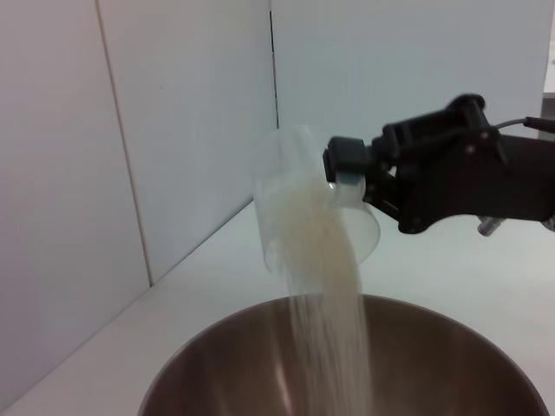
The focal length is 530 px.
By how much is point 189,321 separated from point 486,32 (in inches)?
21.28

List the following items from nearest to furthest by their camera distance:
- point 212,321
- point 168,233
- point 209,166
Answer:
point 212,321
point 168,233
point 209,166

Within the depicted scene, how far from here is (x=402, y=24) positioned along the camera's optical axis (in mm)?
749

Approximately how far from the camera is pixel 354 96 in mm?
818

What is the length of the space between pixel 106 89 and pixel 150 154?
9.2 cm

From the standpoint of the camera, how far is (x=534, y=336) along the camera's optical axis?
465 millimetres

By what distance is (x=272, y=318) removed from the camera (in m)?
0.378

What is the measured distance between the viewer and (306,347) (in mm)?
376

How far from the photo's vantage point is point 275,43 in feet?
2.732

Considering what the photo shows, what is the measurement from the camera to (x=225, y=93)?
27.56 inches

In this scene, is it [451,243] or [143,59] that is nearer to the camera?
[143,59]

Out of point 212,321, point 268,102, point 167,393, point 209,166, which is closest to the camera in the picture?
point 167,393

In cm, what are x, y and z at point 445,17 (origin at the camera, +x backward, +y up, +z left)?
(-72.5, 26.2, -23.6)

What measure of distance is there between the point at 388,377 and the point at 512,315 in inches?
7.44

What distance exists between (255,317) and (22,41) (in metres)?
0.271

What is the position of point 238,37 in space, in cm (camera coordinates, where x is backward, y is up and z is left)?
(-71.9, 23.4, 4.6)

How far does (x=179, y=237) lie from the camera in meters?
0.634

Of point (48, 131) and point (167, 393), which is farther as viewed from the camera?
point (48, 131)

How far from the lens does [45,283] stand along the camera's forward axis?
452 millimetres

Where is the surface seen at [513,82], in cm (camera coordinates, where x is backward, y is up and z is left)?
(-72.5, 17.4, -32.9)

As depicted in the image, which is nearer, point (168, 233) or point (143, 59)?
point (143, 59)

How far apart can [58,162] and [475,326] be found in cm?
39.3

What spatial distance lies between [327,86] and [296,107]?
6.4 centimetres
